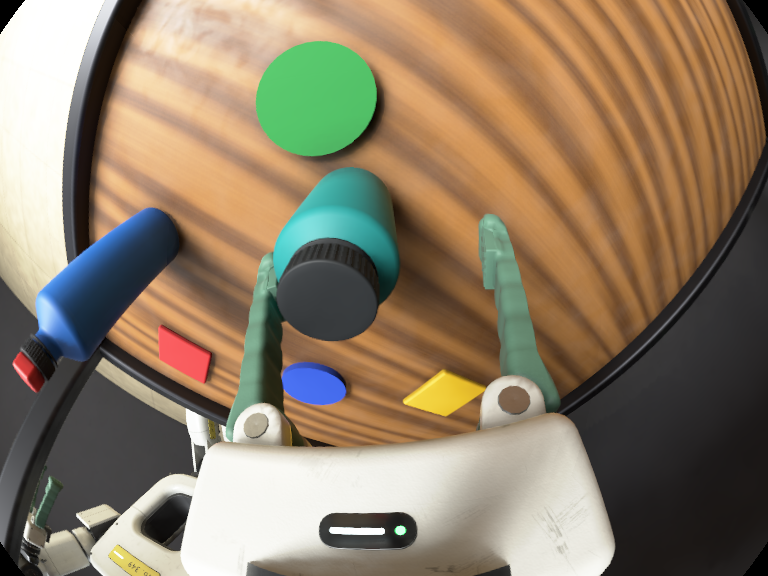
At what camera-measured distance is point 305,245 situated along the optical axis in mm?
117

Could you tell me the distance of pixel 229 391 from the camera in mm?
384

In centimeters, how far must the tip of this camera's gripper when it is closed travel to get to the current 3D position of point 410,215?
6.9

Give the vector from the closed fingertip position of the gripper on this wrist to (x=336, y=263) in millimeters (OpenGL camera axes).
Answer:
(-16, -13, 73)

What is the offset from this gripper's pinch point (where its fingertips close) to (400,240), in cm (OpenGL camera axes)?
(1.6, 1.9, -6.6)

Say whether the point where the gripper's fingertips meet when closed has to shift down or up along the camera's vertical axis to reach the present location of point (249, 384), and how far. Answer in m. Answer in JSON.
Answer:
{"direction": "down", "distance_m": 0.058}

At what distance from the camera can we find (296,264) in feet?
0.338

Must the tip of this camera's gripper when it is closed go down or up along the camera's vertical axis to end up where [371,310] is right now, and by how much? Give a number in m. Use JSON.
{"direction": "down", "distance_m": 0.032}

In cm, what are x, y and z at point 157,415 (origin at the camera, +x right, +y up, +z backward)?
(-268.2, -151.0, -226.4)

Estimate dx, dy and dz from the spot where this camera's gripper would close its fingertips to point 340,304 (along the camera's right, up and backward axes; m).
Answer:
(-0.016, -0.029, 0.062)

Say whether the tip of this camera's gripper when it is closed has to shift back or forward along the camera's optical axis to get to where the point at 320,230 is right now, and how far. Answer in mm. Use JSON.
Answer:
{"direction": "back", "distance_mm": 58}

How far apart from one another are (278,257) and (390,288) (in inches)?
2.29

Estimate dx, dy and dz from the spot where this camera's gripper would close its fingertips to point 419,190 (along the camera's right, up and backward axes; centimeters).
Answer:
(3.1, 5.7, -3.9)

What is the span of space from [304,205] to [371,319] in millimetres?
67

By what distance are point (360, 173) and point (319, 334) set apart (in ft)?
0.389

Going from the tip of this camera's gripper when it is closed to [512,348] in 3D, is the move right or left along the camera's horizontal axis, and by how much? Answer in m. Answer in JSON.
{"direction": "right", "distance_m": 0.045}

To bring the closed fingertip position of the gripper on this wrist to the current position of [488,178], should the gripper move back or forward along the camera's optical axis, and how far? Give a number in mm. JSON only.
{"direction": "forward", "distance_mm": 32}

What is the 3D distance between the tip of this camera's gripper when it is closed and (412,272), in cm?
9.0

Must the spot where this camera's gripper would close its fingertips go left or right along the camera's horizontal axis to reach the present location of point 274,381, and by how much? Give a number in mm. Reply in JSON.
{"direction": "left", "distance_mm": 43}

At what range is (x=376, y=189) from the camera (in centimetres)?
16.8
